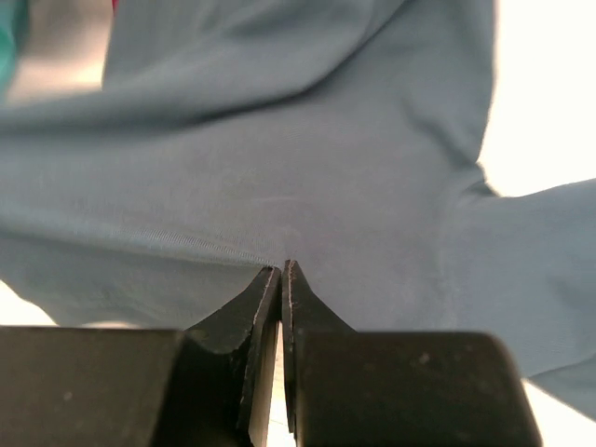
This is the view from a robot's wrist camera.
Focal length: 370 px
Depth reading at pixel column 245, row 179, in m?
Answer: 0.263
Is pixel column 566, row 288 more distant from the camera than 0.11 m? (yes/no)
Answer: yes
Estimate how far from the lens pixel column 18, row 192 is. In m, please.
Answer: 0.234
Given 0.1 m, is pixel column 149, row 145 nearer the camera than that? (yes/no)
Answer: no
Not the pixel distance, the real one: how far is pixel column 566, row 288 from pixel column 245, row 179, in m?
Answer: 0.223
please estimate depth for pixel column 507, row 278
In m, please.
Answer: 0.238
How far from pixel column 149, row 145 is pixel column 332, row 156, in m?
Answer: 0.133
